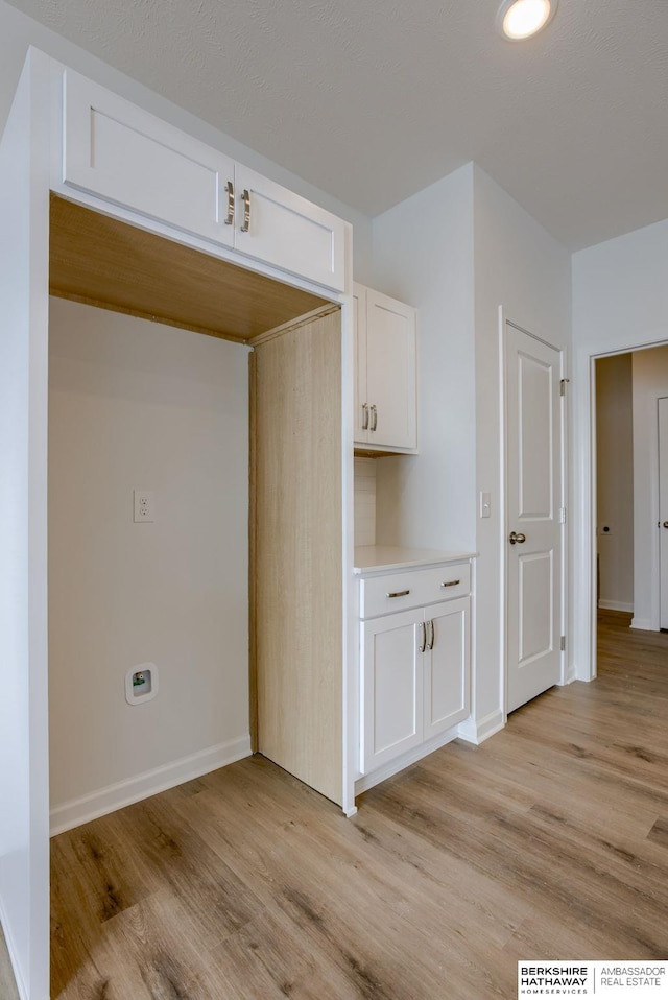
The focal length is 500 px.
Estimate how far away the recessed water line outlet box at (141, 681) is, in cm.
196.8
